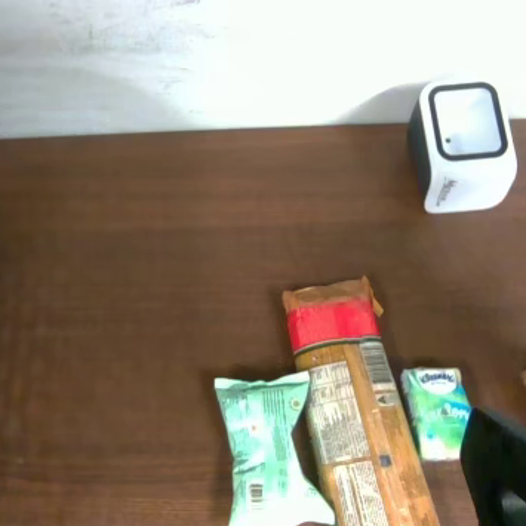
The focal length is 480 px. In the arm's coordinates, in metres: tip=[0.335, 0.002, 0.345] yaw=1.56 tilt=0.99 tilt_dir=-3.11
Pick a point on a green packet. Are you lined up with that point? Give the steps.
Green packet: at (433, 391)
Going straight down, the gripper lands at: (250, 522)
Gap right in the picture ~ 0.161 m
Gap up in the picture ~ 0.102 m
Picture right, in the arm's axes = (cos(yaw), sin(yaw)) = (cos(1.56), sin(1.56)) = (0.011, 1.000)
Picture up, in the arm's axes = (-sin(yaw), cos(yaw)) = (-1.000, 0.011)
Move = gap right * picture right + gap up * picture up = 0.161 * (0.011, 1.000) + 0.102 * (-1.000, 0.011) = (-0.100, 0.162) m
Goal = tip + move = (0.335, 0.002) + (-0.100, 0.162) = (0.235, 0.164) m
Length of the move = sqrt((-0.100)**2 + 0.162**2) = 0.190 m
Lined up (within 0.02 m)? 0.190 >= 0.02, so no
